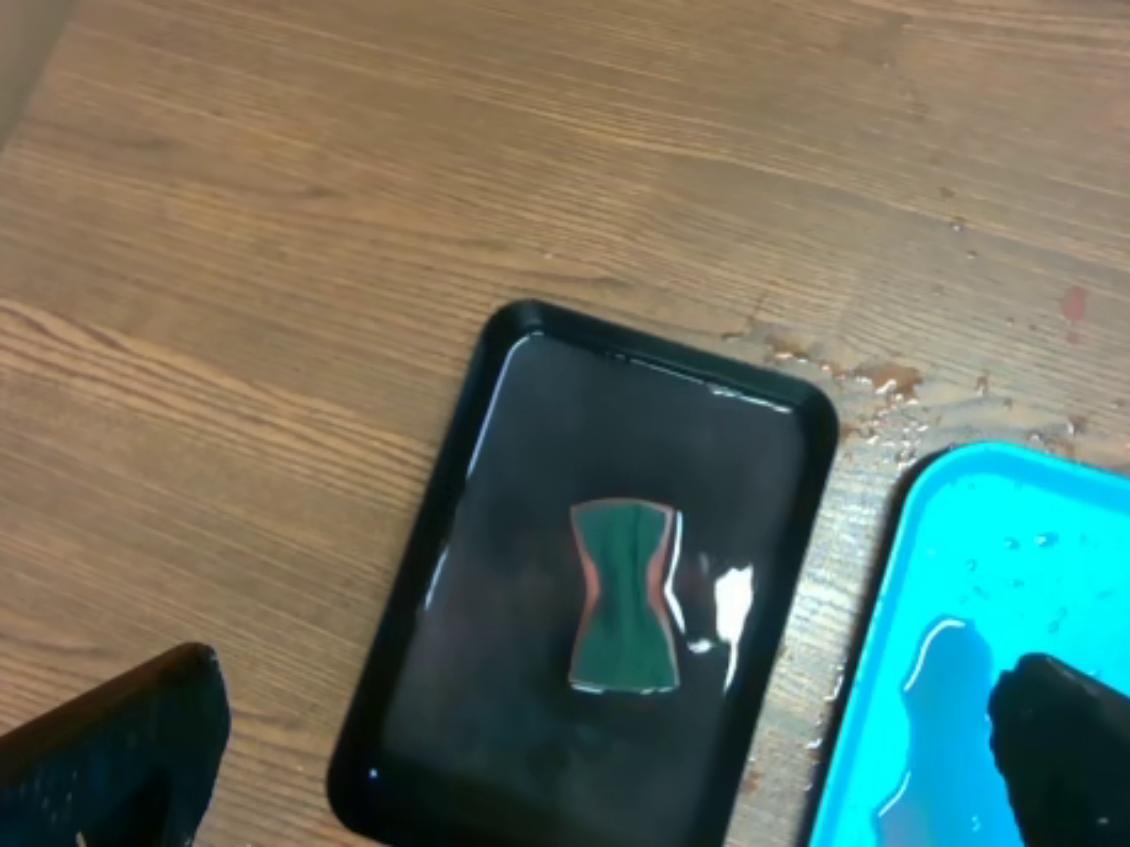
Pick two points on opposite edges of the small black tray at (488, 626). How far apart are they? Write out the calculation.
True size ≈ 19.7 cm
Opposite edges: (405, 555), (770, 666)
Apparent size = √((770 − 405)² + (666 − 555)²) = 382 px
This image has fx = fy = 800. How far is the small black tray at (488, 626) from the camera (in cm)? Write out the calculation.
Distance = focal length × true size / apparent size = 800 × 19.7 / 382 = 41.3 cm
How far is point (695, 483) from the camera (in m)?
0.427
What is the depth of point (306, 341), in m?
0.457
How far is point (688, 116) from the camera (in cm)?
47.0
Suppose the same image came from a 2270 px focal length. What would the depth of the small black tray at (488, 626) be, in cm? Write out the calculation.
Distance = focal length × true size / apparent size = 2270 × 19.7 / 382 = 117.1 cm
